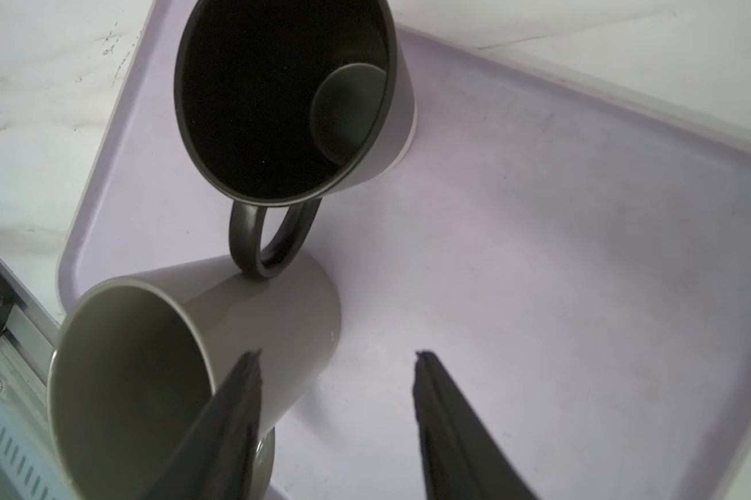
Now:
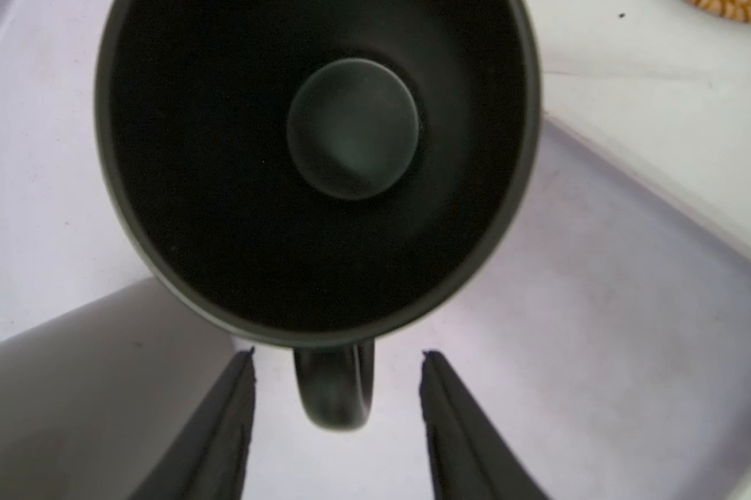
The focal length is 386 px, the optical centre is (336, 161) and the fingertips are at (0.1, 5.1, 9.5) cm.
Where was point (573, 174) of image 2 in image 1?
[567, 114]
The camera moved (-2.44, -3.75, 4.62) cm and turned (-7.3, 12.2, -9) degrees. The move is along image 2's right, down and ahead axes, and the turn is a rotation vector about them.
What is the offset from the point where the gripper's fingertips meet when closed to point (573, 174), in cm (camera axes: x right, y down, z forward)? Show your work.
Same point in image 1: (567, 114)
Lens distortion: small
Corrected for the turn = (567, 114) rotated by (7.3, -12.2, 9) degrees = (477, 98)
Shift in x = 477 − 573 = -96 px
Pixels from centre = 477 − 336 = 141 px
Depth = (focal length × move right − pixels from centre × move ahead) ÷ shift = (386 × (-2.44) − 141 × 4.62) ÷ (-96) = (-941.84 − 651.42) ÷ (-96) = -1593.26 ÷ (-96) = 16.6 cm
Right of the camera = (x − centre x) × depth ÷ focal length = (573 − 336) × 16.6 ÷ 386 = 10.2 cm
Down from the camera = (y − centre y) × depth ÷ focal length = (174 − 161) × 16.6 ÷ 386 = 0.6 cm
Offset = (right, down, depth) − fingertips = (10.2, 0.6, 16.6) − (0.1, 5.1, 9.5) = (10.1, -4.5, 7.1) cm
Would the fingertips close on that exact spot? no
